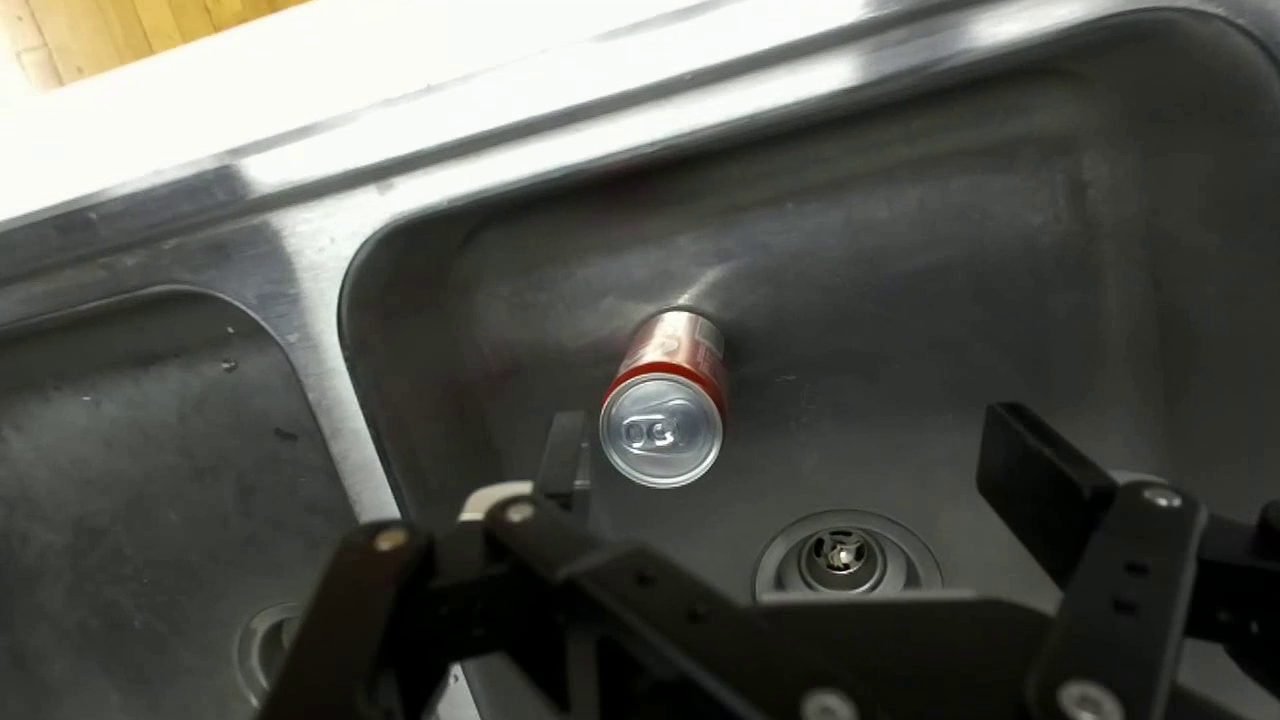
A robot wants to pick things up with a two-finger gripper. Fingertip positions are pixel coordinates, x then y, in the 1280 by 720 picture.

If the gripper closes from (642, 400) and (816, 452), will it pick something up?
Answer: No

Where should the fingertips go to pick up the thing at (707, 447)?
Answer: [[589, 384], [746, 422]]

